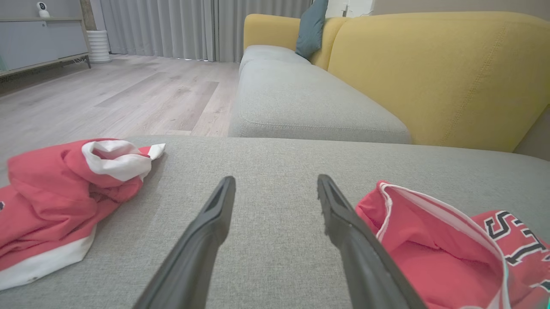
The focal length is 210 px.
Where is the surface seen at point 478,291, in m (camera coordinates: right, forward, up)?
(0.157, 0.152, -0.098)

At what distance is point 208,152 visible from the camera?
13.72 inches

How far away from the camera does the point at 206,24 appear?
305.0cm

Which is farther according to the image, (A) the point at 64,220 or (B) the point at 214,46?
(B) the point at 214,46

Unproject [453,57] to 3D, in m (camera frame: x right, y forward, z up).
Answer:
(0.496, 0.559, 0.297)

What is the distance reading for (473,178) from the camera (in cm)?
33.4

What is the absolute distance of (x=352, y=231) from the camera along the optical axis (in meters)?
0.07

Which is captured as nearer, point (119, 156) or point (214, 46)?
point (119, 156)

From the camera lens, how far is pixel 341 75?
1.25 metres

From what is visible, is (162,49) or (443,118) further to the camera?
(162,49)

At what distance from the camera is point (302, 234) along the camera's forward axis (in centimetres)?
21.5

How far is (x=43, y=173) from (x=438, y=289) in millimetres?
337

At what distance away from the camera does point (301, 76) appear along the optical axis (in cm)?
101.7

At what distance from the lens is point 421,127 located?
658mm

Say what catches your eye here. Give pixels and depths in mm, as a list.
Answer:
- garment (429, 257): 181 mm
- yellow backrest (429, 72): 636 mm

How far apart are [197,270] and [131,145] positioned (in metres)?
0.22

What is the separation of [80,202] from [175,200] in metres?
0.09

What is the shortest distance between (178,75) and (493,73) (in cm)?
255.1
